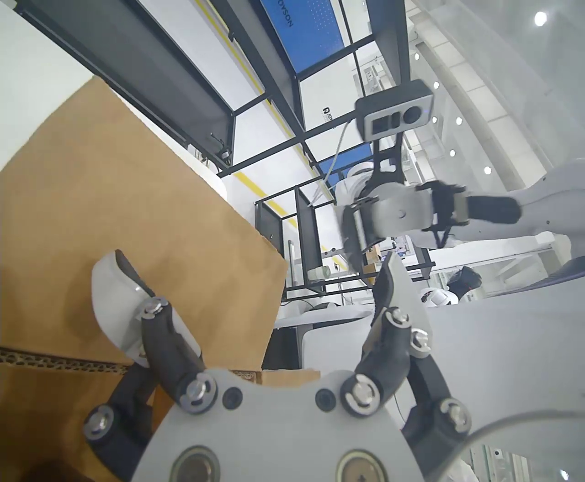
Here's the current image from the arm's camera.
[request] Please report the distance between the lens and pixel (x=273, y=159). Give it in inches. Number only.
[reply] 96.2
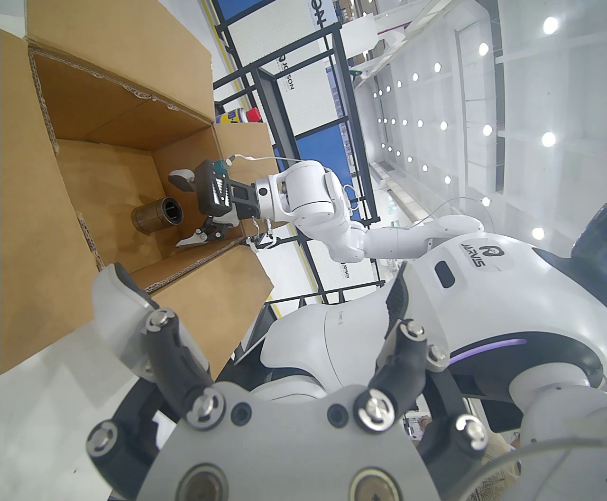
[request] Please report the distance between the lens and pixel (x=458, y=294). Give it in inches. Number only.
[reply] 13.7
